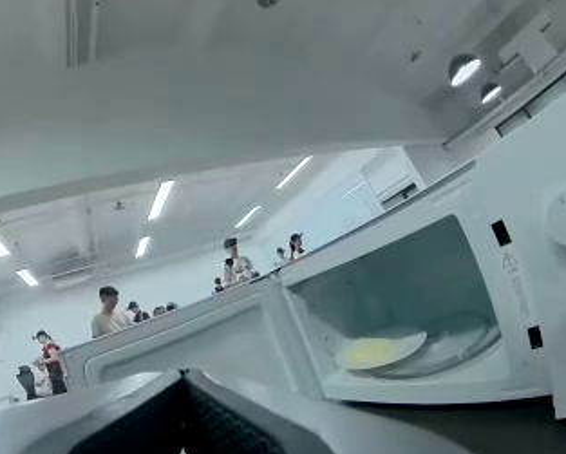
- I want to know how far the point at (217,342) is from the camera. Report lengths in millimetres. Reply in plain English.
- The point at (217,342) has a depth from the camera of 370 millimetres.
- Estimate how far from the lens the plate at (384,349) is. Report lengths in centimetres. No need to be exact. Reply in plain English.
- The z-distance from the camera to the plate at (384,349) is 42 centimetres.
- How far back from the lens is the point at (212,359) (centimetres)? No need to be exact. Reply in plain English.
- Measured from the camera, the point at (212,359) is 36 centimetres away.
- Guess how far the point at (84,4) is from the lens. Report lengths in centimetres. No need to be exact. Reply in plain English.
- The depth of the point at (84,4) is 139 centimetres.
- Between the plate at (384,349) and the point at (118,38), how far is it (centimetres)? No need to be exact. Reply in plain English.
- The plate at (384,349) lies at a distance from the point at (118,38) of about 293 centimetres.
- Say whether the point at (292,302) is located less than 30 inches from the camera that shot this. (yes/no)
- Yes.
